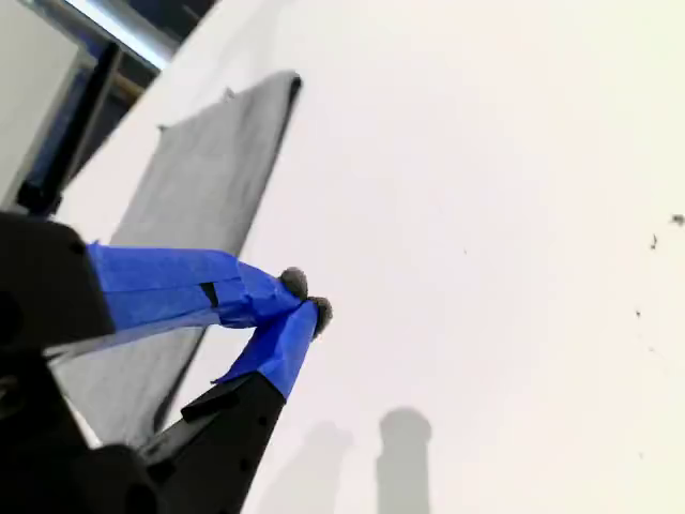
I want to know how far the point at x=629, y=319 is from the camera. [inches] Estimated at 5.2 in.
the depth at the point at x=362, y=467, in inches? 6.9 in, roughly.
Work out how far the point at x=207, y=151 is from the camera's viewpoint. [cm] I'd estimate 39.4 cm.
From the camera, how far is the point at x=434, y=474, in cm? Approximately 15.5 cm.
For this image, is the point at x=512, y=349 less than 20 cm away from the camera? yes
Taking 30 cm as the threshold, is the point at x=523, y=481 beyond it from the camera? no
